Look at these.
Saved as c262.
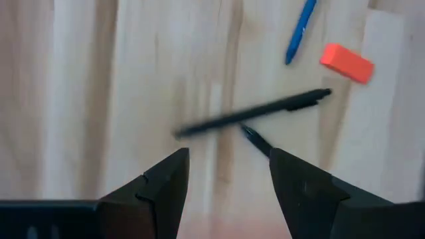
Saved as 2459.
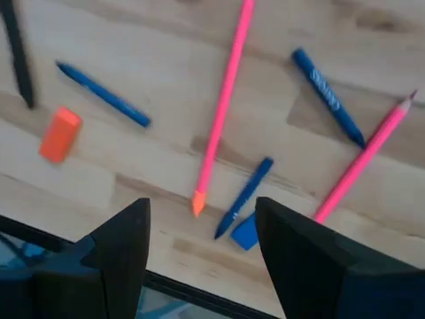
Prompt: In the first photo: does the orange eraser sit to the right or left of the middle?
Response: Right

